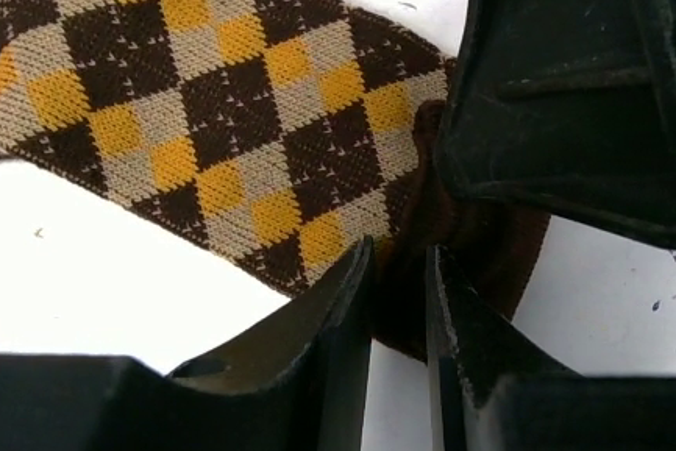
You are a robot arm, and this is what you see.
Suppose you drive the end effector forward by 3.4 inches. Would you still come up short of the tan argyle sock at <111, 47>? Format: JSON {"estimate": false}
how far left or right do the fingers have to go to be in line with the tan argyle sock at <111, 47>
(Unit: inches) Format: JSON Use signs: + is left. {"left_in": 2.9}
